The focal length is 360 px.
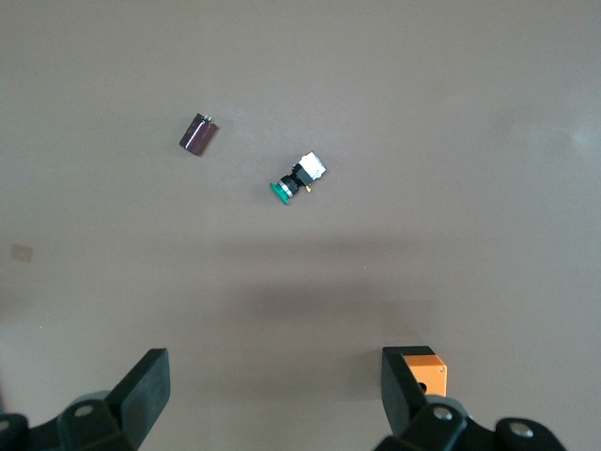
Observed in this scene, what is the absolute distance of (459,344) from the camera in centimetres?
57.4

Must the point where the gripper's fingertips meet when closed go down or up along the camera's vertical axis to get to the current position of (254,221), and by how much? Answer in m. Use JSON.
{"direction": "up", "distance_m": 0.068}

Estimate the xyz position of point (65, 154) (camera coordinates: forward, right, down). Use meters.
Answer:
(0.518, -0.342, -0.104)

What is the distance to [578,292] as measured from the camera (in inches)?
22.42

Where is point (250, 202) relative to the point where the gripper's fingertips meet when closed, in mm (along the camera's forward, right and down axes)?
(371, -66, -96)

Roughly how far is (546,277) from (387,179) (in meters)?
0.298

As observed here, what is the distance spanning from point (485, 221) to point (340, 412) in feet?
1.242

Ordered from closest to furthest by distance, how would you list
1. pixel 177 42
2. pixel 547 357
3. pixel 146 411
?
pixel 146 411
pixel 177 42
pixel 547 357

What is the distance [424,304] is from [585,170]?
0.316m

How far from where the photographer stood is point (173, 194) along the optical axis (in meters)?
0.530

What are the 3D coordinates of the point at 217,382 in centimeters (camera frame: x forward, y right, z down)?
(57.0, -13.5, 24.6)

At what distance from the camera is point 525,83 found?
1.722 feet

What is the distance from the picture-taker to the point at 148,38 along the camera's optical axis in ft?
1.644

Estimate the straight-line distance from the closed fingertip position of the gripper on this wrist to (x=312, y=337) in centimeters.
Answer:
41.8

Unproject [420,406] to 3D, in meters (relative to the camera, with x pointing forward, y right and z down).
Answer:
(0.114, 0.037, 0.057)

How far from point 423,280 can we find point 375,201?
144 millimetres

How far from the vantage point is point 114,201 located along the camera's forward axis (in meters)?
0.529

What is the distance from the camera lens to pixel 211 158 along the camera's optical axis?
0.525m

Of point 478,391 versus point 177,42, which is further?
point 478,391

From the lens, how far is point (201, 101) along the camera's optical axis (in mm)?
514

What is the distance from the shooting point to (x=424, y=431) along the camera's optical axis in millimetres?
98

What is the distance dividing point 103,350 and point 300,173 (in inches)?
16.08

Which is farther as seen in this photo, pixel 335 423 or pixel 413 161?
pixel 335 423

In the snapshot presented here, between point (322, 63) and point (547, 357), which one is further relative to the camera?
point (547, 357)

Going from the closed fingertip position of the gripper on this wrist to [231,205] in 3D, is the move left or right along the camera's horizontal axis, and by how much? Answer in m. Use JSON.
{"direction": "left", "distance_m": 0.094}

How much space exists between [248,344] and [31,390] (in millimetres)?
347

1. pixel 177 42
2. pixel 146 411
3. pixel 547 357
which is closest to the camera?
pixel 146 411
